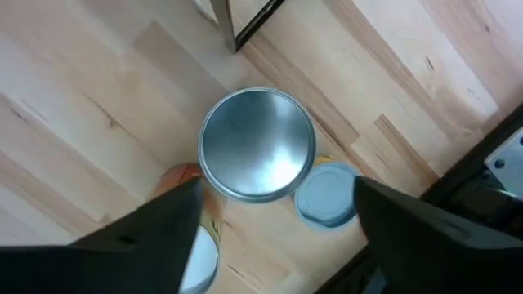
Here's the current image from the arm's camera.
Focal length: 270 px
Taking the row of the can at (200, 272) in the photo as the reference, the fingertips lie above it.
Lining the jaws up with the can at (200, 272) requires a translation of 4.8 cm left and 7.9 cm down.
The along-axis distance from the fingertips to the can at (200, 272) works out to 3.3 cm.
